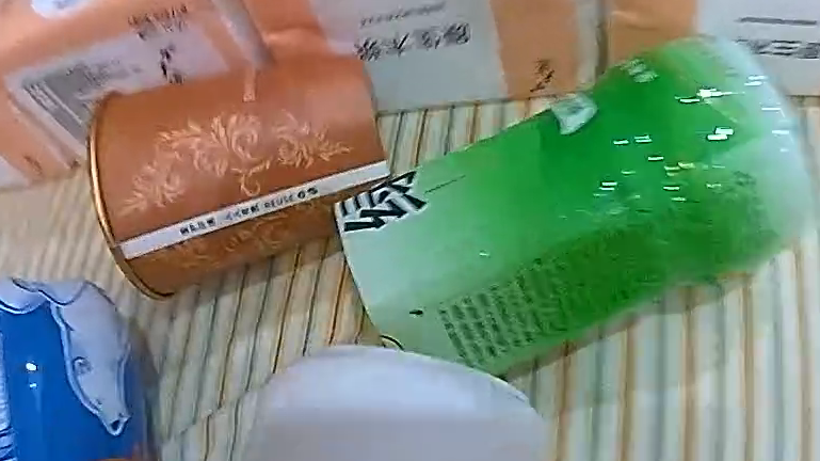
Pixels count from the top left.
<question>Turn the image a quarter turn counterclockwise. Which of the green cup at pixel (575, 202) or the blue-orange cup at pixel (52, 415) would then be further left?</question>
<answer>the green cup</answer>
<question>If the camera had to face away from the blue-orange cup at pixel (52, 415), which way would it rotate, left or right?</question>
<answer>right</answer>
<question>Nudging the brown patterned cup at pixel (234, 180) so it sits nearer the image's vertical centre line means moving it which way, left or right?</question>
<answer>right</answer>
<question>Name the side of the blue-orange cup at pixel (52, 415) where the green cup at pixel (575, 202) is, right or left.</question>
<answer>right</answer>
<question>If the green cup at pixel (575, 202) slides left in the image, does the sideways gap between it and the brown patterned cup at pixel (234, 180) get smaller?</question>
<answer>yes</answer>
